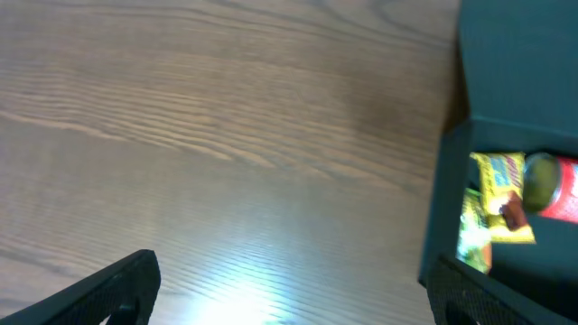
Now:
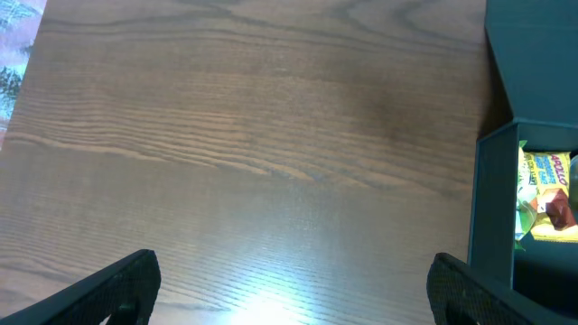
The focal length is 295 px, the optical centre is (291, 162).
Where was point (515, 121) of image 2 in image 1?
[472, 118]
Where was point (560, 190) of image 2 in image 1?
[514, 193]
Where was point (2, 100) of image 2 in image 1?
out of view
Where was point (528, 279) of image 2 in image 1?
hidden
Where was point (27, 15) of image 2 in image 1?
out of view
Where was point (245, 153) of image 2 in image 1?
[209, 137]
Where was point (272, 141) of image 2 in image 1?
[237, 126]
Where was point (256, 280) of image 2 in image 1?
[212, 265]
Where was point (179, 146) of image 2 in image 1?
[143, 126]
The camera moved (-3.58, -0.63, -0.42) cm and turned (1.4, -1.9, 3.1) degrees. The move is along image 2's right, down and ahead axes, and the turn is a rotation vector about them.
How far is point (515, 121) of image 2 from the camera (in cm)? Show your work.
Same point in image 1: (472, 118)
Lens distortion: small
With the camera's turn undone = (472, 118) rotated by (-1.4, 1.9, -3.1) degrees = (482, 114)
Shift in x = 482 - 515 = -33 px
Pixels from centre = 482 - 291 = 191 px
Depth = (focal length · move right - pixels from centre · move ahead) / shift = (295 · (-3.58) - 191 · (-0.42)) / (-33) = (-1056.1 - (-80.22)) / (-33) = -975.88 / (-33) = 29.6 cm
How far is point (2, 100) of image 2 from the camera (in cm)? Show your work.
Same point in image 1: out of view, so can't triangulate
Depth ≈ 49.1 cm
